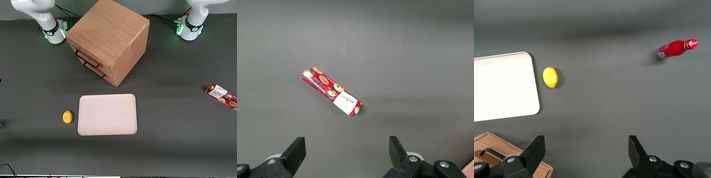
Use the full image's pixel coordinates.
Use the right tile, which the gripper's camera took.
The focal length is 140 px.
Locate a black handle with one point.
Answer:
[488, 151]

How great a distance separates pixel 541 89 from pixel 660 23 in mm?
570

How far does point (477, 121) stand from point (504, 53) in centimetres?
32.3

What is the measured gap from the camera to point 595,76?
1.993 feet

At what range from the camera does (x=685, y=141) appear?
65.6 centimetres

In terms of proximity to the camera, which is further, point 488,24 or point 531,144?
point 488,24

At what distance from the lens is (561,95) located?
2.019 feet

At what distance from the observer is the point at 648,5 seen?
57.5cm

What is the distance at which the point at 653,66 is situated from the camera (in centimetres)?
60.7

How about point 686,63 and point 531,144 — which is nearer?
point 531,144

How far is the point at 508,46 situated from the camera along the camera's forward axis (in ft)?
1.914

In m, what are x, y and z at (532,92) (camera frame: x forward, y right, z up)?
(0.608, -0.261, -0.013)

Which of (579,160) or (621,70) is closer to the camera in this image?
(621,70)

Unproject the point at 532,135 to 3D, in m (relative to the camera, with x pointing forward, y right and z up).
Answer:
(0.637, -0.276, -0.208)

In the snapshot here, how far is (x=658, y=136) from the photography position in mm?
650

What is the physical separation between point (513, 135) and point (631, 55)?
624 mm

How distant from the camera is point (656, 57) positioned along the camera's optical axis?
60.2 centimetres

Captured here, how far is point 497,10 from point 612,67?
51.8 cm
